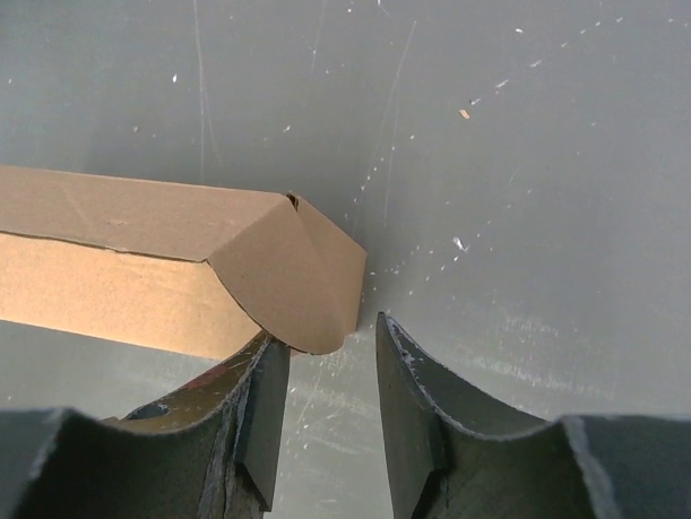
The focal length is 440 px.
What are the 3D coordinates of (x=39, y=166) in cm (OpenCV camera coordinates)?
(-27.3, -8.3, 39.1)

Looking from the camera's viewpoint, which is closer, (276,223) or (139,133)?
(276,223)

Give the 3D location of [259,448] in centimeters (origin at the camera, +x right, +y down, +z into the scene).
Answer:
(-1.8, 3.9, 9.1)

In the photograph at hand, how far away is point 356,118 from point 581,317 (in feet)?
0.710

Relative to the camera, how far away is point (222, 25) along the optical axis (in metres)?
0.371

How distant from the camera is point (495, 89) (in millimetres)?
325

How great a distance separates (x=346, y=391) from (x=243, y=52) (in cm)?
28.4

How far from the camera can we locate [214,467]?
2.37 inches

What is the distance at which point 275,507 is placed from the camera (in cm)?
32.5

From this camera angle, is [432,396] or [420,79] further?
[420,79]

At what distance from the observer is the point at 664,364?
0.287 meters

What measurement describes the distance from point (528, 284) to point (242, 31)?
30.3cm

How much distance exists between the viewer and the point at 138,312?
16.1 cm

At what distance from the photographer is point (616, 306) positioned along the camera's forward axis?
0.971 ft

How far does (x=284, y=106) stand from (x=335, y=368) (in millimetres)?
208

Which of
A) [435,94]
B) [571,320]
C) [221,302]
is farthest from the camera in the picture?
[435,94]

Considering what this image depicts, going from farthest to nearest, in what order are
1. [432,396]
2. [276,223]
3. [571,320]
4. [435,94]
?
[435,94]
[571,320]
[276,223]
[432,396]

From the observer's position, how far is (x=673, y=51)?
305 millimetres

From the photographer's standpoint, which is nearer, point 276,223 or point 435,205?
point 276,223

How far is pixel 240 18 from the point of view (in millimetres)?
369

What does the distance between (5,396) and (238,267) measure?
35.9 cm

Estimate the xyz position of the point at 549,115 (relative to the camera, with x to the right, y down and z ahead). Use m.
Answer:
(0.145, -0.103, 0.316)

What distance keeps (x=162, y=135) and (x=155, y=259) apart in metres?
0.262
